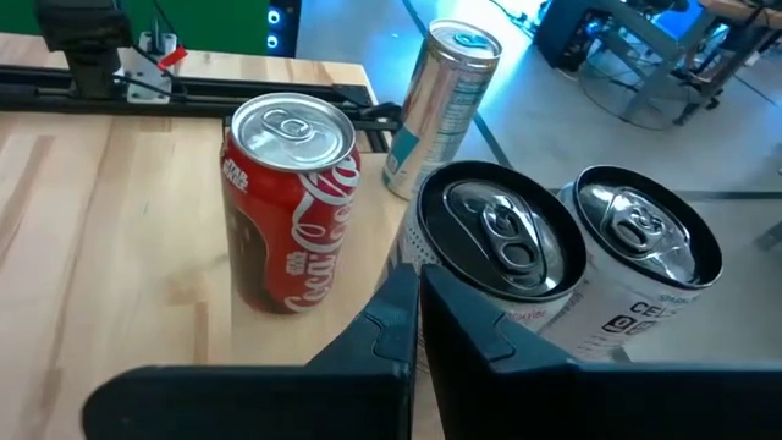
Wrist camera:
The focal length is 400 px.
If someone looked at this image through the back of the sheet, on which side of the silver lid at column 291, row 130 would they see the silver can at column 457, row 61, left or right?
left
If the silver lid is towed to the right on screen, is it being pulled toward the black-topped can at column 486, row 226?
yes
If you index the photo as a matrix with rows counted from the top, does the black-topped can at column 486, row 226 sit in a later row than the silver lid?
yes
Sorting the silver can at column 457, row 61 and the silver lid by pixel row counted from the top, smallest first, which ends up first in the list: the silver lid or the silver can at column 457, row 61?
the silver can
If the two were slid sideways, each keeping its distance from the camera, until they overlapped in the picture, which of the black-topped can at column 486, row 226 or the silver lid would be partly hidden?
the silver lid
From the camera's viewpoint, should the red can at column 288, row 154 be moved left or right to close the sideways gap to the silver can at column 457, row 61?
right
